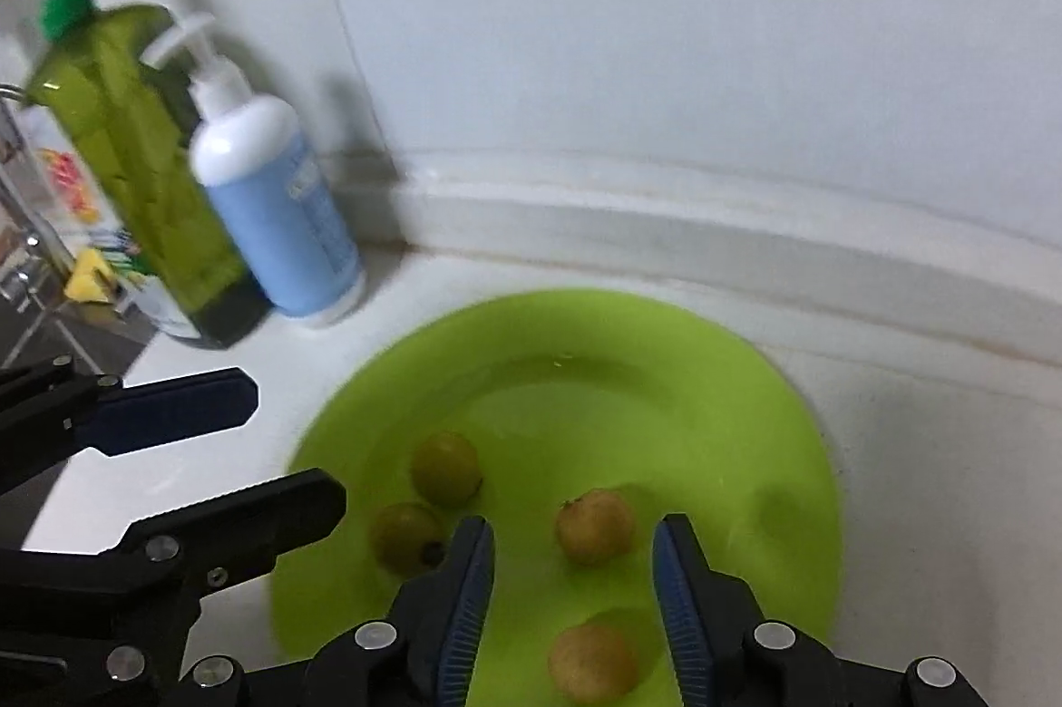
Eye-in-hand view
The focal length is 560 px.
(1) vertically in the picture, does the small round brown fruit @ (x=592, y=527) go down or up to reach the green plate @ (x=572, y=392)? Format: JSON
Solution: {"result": "up"}
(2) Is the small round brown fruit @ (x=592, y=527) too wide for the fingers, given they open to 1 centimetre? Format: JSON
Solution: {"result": true}
